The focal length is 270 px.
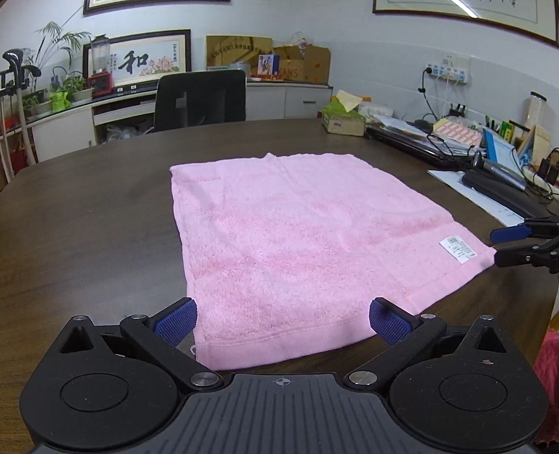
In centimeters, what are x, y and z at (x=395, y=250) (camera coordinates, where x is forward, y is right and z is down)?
(24.4, 11.3, 2.3)

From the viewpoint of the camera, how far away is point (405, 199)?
0.34 m

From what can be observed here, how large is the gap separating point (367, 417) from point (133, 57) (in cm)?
230.7

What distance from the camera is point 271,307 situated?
7.14 inches

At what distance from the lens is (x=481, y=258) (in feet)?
0.80

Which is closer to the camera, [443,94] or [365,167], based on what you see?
[365,167]

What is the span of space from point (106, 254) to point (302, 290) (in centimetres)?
18.6

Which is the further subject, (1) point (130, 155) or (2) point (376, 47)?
(2) point (376, 47)

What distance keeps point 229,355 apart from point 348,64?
6.729ft

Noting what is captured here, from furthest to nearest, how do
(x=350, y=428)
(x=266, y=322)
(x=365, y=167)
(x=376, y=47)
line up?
1. (x=376, y=47)
2. (x=365, y=167)
3. (x=266, y=322)
4. (x=350, y=428)

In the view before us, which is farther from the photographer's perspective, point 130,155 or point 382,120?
point 382,120

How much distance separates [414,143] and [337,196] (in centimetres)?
37.0

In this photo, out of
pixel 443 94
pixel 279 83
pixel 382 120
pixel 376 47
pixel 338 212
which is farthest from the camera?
pixel 279 83

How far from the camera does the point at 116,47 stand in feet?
4.63

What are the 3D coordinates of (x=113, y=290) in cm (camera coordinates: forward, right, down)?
(18.2, -13.4, 5.0)

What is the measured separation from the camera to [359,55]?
1553 mm

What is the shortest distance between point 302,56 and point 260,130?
4.971ft

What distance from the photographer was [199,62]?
1.82m

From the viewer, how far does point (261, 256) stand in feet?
0.75

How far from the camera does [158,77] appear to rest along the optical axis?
169.8 cm

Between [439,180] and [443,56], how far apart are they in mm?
1171

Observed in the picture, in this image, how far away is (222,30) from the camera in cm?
175.7

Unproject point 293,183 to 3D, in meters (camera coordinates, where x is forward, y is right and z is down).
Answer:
(0.355, 0.019, -0.058)
